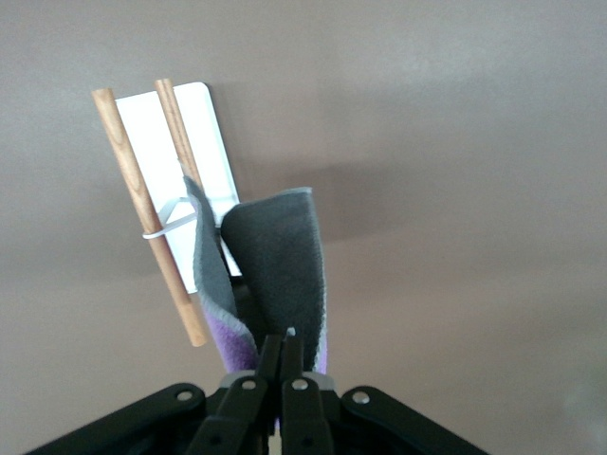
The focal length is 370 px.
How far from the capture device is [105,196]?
425 millimetres

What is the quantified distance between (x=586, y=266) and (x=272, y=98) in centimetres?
53.6

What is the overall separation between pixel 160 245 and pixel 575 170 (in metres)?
0.544

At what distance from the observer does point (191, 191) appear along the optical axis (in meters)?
0.250

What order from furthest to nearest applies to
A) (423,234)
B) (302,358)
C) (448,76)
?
(423,234)
(448,76)
(302,358)

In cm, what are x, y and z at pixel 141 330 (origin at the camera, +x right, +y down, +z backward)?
(-21.9, 13.1, -48.6)

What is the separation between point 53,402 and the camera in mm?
499

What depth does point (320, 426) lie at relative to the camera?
9.3 centimetres

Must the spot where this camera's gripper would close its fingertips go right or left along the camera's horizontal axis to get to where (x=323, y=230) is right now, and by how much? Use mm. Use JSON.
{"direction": "right", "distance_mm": 33}

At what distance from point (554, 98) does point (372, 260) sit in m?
0.313

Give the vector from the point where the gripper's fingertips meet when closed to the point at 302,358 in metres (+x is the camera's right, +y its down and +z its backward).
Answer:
(0.009, -0.013, 0.023)

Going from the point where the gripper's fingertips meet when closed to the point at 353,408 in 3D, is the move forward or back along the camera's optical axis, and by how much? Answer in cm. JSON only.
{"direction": "back", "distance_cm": 5.7}

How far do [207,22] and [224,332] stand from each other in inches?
14.20

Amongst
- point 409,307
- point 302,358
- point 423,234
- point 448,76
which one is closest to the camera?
point 302,358

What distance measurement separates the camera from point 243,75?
0.406 meters

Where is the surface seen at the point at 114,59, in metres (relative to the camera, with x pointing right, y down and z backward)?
(-0.202, -0.181, -0.383)

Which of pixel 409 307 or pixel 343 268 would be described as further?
pixel 409 307

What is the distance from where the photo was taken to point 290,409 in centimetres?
10.5

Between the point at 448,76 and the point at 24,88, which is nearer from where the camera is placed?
the point at 24,88

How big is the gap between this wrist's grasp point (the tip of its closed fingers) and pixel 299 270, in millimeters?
52

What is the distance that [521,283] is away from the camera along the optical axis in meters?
0.556

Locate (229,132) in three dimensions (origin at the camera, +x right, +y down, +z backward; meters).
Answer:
(-0.088, -0.115, -0.423)

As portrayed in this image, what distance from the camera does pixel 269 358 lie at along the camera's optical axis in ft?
0.460

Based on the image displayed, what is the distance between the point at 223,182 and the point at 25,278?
26.8cm

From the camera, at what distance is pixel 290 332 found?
0.592 feet

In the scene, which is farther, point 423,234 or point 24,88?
point 423,234

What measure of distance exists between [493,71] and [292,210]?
1.263 ft
